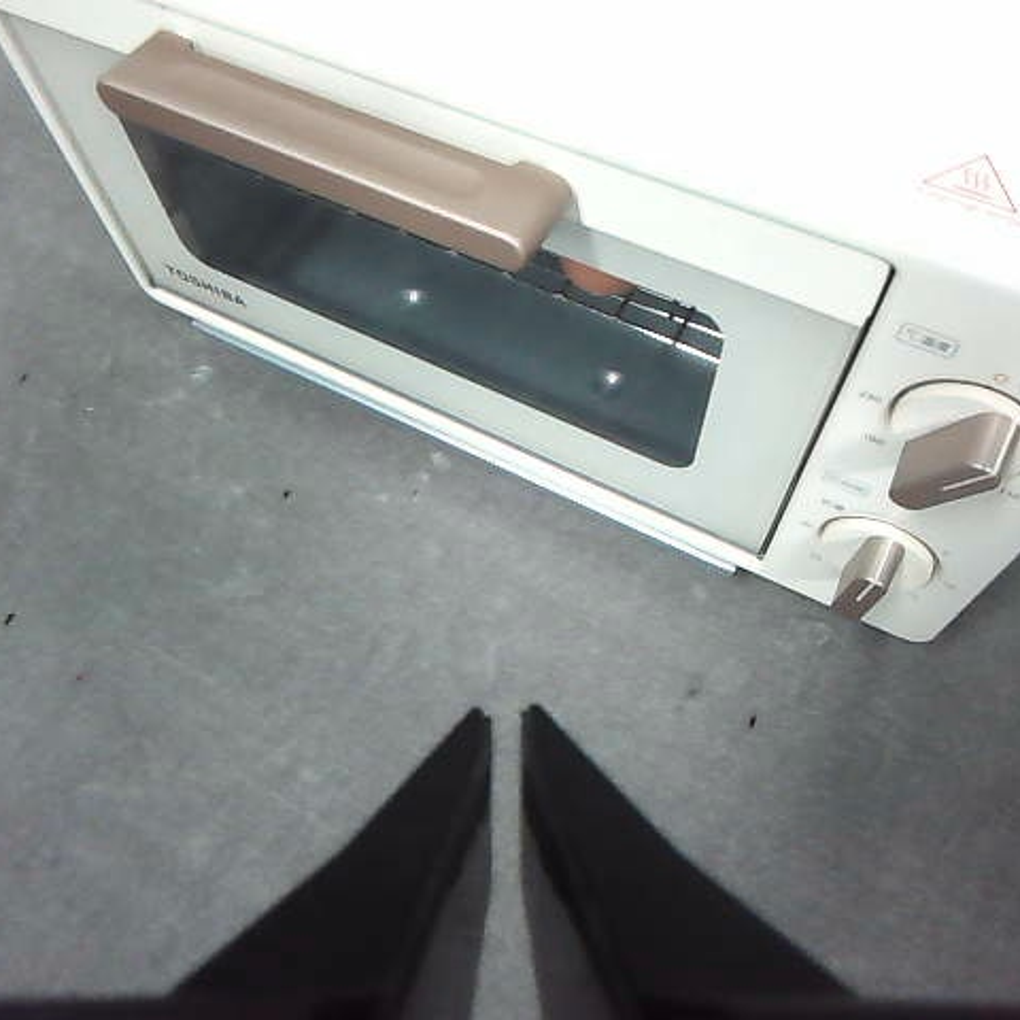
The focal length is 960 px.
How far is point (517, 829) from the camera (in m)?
0.350
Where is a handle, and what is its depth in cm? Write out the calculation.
Location: (336, 154)
Edge pixels: (314, 194), (348, 109)
Apparent size = sqrt((348 - 314)^2 + (194 - 109)^2) = 92 px
Physical size: about 2.4 cm
Depth = focal length * physical size / apparent size = 960 * 2.4 / 92 = 25.0 cm
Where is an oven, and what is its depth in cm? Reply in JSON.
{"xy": [700, 128], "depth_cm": 23.0}
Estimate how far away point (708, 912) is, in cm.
7.4
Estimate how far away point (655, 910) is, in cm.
7.5
